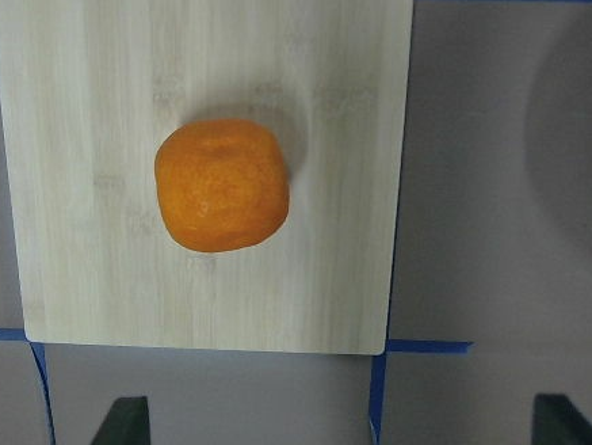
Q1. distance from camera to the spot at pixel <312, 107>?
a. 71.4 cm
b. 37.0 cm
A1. b

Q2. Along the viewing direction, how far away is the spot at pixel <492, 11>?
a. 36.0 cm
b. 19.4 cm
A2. a

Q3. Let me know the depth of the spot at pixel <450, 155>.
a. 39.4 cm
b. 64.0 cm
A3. a

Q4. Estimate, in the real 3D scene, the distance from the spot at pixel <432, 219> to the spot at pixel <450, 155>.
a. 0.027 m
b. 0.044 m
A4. b

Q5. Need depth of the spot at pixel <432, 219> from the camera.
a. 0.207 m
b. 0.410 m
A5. b

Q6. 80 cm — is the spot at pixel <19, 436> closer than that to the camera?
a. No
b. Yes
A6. b

